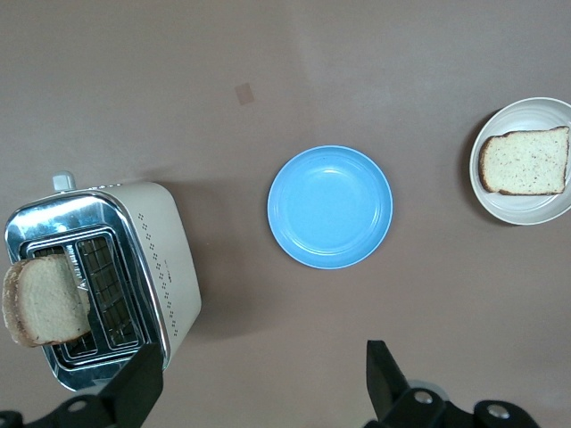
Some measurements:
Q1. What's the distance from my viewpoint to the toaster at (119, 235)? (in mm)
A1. 397

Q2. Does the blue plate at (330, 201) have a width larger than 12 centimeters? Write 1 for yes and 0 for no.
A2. 1

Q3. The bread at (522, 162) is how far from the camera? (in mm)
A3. 540

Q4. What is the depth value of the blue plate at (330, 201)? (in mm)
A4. 563

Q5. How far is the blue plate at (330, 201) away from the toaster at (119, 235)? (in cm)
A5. 31.5

